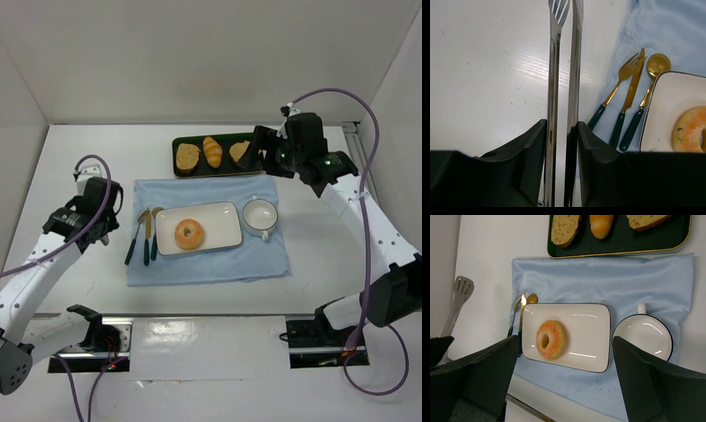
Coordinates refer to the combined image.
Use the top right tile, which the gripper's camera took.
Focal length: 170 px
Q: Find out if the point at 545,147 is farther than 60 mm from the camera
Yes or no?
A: yes
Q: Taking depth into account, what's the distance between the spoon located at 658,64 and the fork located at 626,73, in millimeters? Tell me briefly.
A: roughly 57 mm
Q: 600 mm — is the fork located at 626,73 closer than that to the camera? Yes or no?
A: yes
